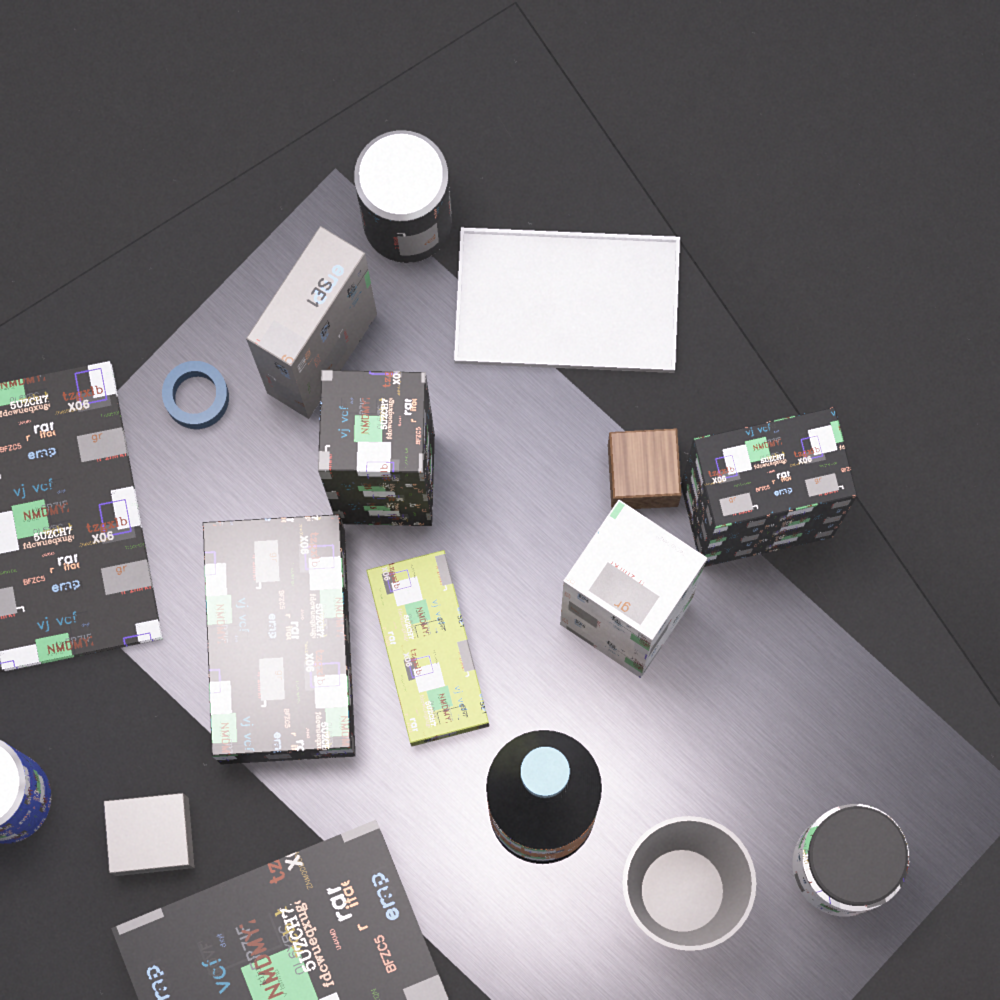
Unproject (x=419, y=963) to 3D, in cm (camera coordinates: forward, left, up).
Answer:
(210.9, 5.6, -32.5)

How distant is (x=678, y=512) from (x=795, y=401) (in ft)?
2.204

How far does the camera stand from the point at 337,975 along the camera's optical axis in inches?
82.98

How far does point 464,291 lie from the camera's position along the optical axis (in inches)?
87.35

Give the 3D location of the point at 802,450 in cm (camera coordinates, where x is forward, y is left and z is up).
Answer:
(202.7, -20.4, 3.3)

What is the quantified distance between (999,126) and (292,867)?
1.164 meters

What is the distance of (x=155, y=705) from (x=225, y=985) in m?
0.209

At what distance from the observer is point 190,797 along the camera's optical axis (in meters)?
2.156

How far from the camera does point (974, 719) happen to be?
2162mm

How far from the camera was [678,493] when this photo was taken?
214.4cm

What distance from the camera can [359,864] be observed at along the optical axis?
6.961 feet

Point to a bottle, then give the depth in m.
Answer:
[543, 796], 1.861 m

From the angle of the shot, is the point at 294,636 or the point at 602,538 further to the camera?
the point at 294,636

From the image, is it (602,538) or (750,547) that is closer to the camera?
(602,538)

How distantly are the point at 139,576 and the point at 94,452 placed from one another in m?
0.098

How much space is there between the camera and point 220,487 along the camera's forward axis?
2.196m

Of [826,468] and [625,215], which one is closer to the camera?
[826,468]

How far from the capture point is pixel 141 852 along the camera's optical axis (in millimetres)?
2111
